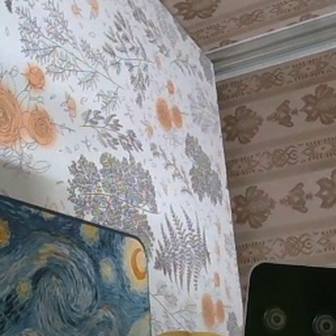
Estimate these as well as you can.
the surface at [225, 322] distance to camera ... 648 millimeters
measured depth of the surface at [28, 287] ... 224 millimeters
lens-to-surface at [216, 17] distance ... 785 millimeters
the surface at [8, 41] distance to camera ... 369 millimeters
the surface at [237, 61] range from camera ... 856 millimeters
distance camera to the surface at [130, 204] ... 483 millimeters
